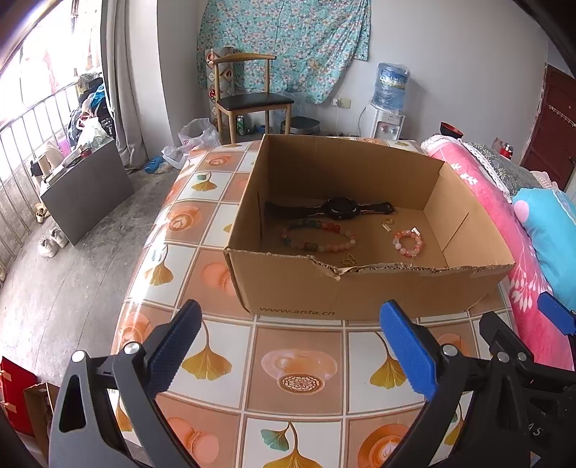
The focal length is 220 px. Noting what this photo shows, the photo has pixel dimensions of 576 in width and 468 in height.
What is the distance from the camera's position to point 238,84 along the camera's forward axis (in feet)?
4.69

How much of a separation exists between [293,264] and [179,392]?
17.6cm

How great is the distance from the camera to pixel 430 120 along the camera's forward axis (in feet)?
4.85

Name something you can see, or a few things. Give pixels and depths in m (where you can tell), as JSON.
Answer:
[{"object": "gold butterfly charm", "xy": [349, 260], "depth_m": 0.279}, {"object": "long multicoloured bead bracelet", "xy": [319, 236]}, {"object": "small pink bead bracelet", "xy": [407, 243]}, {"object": "pink floral quilt", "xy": [504, 230]}, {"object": "water dispenser", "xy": [389, 104]}, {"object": "open cardboard box", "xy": [360, 292], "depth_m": 0.173}]

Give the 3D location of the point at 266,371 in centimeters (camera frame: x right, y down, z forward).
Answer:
(-2.2, 12.6, 18.9)

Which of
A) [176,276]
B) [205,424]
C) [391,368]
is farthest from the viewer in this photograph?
[176,276]

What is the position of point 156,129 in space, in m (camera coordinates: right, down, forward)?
(-0.932, -0.803, 1.209)

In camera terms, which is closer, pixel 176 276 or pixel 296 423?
pixel 296 423

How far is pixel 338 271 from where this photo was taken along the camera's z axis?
14.8cm

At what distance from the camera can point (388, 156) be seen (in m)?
0.29

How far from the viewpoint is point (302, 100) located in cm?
151.7

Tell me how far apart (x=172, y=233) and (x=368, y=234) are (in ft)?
0.97

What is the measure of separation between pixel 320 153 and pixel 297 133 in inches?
46.54

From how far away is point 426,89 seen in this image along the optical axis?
4.179ft

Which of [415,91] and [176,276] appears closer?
[176,276]

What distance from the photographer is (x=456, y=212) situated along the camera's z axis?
25.9cm

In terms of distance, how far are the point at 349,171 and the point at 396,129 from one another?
1575 millimetres

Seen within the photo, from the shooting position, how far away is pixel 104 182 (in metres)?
0.91
